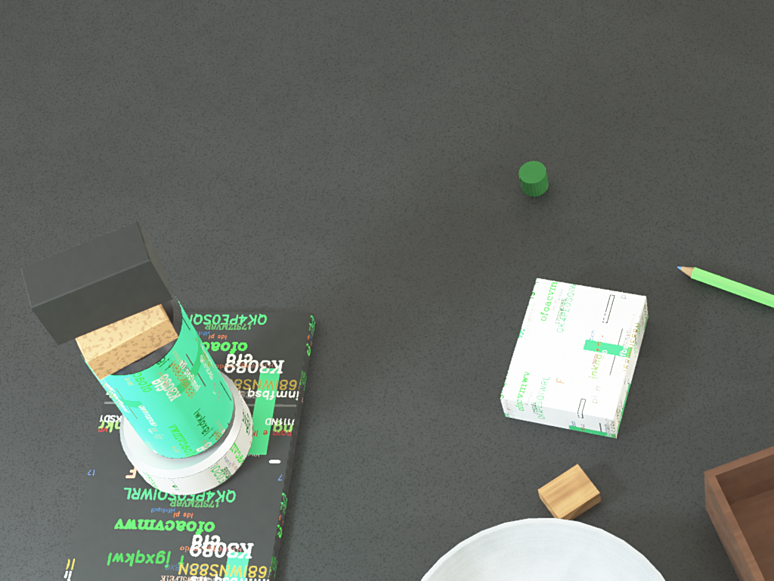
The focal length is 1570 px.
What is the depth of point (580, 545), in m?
0.953
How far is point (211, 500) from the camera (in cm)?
104.2
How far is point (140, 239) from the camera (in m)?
0.884
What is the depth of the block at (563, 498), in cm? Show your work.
Actual span: about 3.2 cm
Edges: (549, 508), (590, 481)
Apparent span = sqrt((590 - 549)^2 + (508 - 481)^2) = 49 px
Distance from the camera = focal length * actual span / apparent span = 1570 * 3.2 / 49 = 102.5 cm
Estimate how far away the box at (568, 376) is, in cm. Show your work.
Actual span: about 9.8 cm
Edges: (556, 426), (592, 287)
Apparent span = sqrt((592 - 556)^2 + (426 - 287)^2) = 144 px
Distance from the camera = focal length * actual span / apparent span = 1570 * 9.8 / 144 = 106.8 cm
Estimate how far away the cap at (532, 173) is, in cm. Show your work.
Actual span: about 2.6 cm
Edges: (530, 161), (536, 196)
Apparent span = sqrt((536 - 530)^2 + (196 - 161)^2) = 36 px
Distance from the camera = focal length * actual span / apparent span = 1570 * 2.6 / 36 = 113.4 cm
